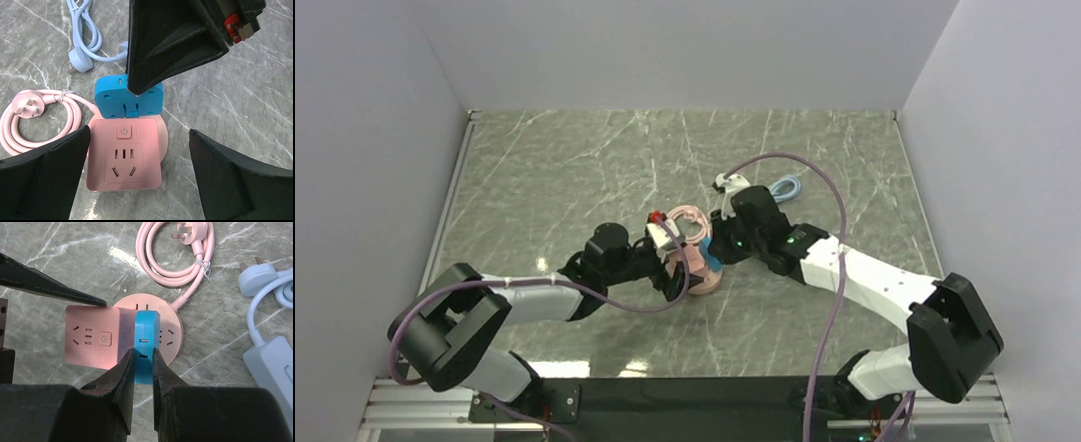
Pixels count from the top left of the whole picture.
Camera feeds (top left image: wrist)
If I wanted my jaws lined up with the pink cube near [146, 170], how far would I slide sideways?
Right: 0.3 inches
Is the button near [124, 131] within a radius of 1 inch around the gripper fingertips?
A. Yes
B. No
A
